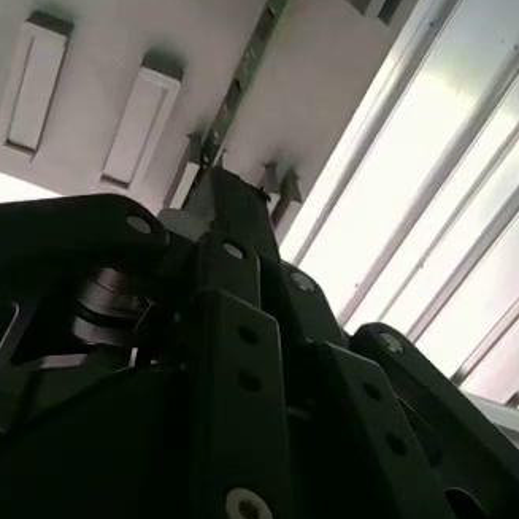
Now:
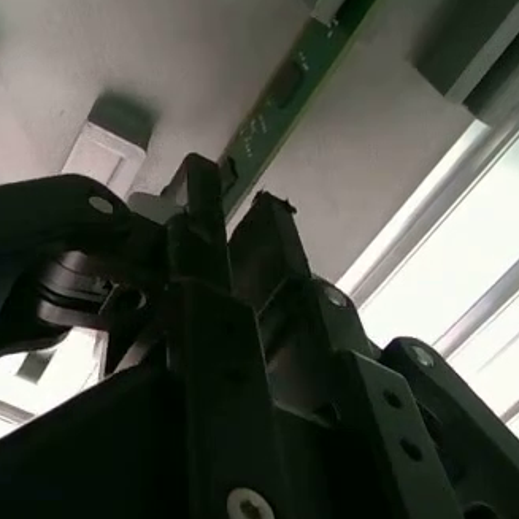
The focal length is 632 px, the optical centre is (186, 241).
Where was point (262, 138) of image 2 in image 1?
[252, 62]
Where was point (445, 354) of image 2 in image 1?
[417, 214]
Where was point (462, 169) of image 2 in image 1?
[401, 70]
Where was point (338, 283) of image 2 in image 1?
[328, 166]
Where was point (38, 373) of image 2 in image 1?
hidden
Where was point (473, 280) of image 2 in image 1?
[426, 152]
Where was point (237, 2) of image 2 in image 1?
out of view
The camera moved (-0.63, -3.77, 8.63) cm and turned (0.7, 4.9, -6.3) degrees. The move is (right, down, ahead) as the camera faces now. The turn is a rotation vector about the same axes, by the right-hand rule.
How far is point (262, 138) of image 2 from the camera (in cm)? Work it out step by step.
Same point in image 1: (252, 62)
Lens distortion: small
Corrected for the turn = (252, 62) rotated by (-0.7, -4.9, 6.3) degrees = (216, 77)
Shift in y = 77 - 138 = -61 px
Pixels from centre = 77 - 241 = -164 px
Depth = (focal length * move down - pixels from centre * move ahead) / shift = (632 * (-3.77) - (-164) * 8.63) / (-61) = (-2382.64 - (-1415.32)) / (-61) = -967.32 / (-61) = 15.9 cm
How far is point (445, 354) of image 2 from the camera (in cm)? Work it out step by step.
Same point in image 1: (417, 214)
Lens distortion: small
Corrected for the turn = (417, 214) rotated by (-0.7, -4.9, 6.3) degrees = (359, 244)
Shift in y = 244 - 354 = -110 px
Pixels from centre = 244 - 241 = 3 px
Depth = (focal length * move down - pixels from centre * move ahead) / shift = (632 * (-3.77) - 3 * 8.63) / (-110) = (-2382.64 - 25.89) / (-110) = -2408.53 / (-110) = 21.9 cm
